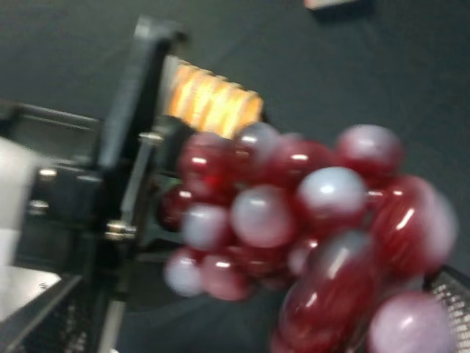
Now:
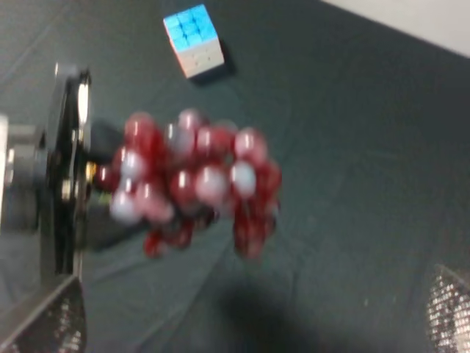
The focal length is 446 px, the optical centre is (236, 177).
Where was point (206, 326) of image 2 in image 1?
[254, 315]
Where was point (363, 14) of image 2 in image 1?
out of view
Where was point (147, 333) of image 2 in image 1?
[190, 303]
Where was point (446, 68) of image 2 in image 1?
out of view
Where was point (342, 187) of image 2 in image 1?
[457, 200]
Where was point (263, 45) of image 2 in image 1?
out of view
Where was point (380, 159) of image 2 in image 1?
out of view
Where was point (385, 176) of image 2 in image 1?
out of view
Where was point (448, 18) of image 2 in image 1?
out of view
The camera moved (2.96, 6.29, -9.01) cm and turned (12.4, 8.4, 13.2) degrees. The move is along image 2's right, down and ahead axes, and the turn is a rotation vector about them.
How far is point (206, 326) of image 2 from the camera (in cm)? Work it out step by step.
Match in image 1: (254, 315)
Lens distortion: small
Corrected for the turn = (254, 315) rotated by (-12.4, -8.4, -13.2) degrees = (233, 428)
Shift in y = 428 - 326 = 102 px
Pixels from centre = 428 - 177 = 251 px
Depth = (focal length · move down - pixels from centre · move ahead) / shift = (446 · 6.29 - 251 · (-9.01)) / 102 = (2805.34 - (-2261.51)) / 102 = 5066.85 / 102 = 49.7 cm
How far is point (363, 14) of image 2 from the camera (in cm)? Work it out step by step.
Match in image 1: out of view, so can't triangulate
Estimated depth ≈ 63.3 cm
